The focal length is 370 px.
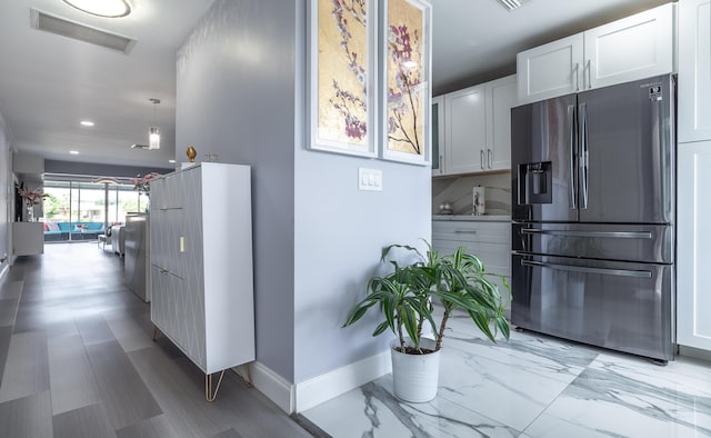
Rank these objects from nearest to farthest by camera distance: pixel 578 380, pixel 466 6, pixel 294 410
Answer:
pixel 294 410
pixel 578 380
pixel 466 6

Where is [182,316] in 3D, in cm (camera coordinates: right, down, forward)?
(-99, 56, 209)

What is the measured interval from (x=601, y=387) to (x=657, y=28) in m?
2.23

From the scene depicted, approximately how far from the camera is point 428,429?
5.12 feet

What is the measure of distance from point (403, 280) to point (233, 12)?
1904mm

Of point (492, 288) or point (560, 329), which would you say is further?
point (560, 329)

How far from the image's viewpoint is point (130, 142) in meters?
7.33

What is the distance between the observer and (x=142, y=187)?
370 cm

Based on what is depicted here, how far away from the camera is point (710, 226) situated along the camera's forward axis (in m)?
2.14

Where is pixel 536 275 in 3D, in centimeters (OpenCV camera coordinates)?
(137, 42, 276)

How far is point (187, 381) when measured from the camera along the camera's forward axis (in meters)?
2.03

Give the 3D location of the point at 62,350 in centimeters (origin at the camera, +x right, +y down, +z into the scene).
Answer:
(-198, 89, 247)

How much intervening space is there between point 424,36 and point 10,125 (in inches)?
274

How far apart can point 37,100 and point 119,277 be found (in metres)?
2.50

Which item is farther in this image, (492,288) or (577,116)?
(577,116)

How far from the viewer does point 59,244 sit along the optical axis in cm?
1152

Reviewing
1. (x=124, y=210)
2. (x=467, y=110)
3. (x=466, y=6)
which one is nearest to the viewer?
(x=466, y=6)

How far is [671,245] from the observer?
2.22 m

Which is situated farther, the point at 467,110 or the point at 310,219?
the point at 467,110

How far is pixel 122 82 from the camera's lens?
394 centimetres

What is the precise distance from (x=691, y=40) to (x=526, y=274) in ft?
5.83

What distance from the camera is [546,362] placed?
7.47ft

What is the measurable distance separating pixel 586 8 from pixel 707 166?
1309 millimetres
